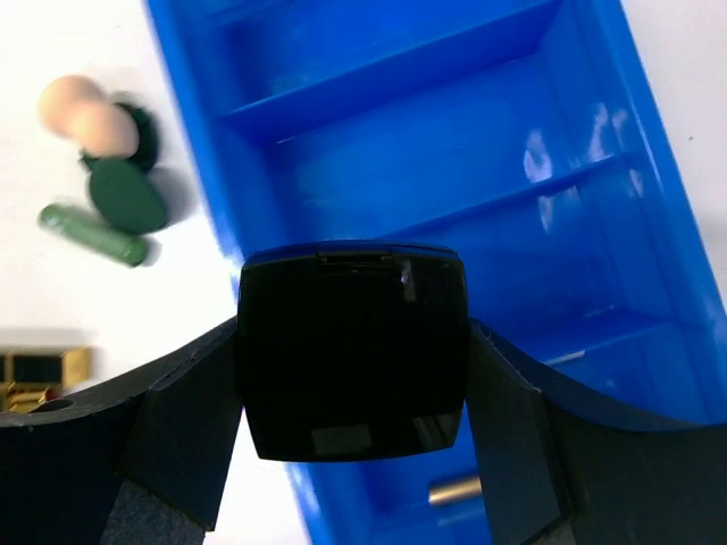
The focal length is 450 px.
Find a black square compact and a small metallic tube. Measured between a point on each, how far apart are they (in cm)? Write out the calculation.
Black square compact: pixel (352, 352), depth: about 12.7 cm
Small metallic tube: pixel (454, 491), depth: about 27.0 cm
Gap across the image: about 12.5 cm
Depth gap = 27.0 - 12.7 = 14.3 cm
Distance = sqrt(gap across the image^2 + depth gap^2) = sqrt(12.5^2 + 14.3^2) = 19.0 cm
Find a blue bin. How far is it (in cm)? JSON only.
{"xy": [454, 136], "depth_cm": 27.1}
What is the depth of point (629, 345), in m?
0.260
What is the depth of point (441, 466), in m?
0.274
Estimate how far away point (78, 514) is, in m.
0.064
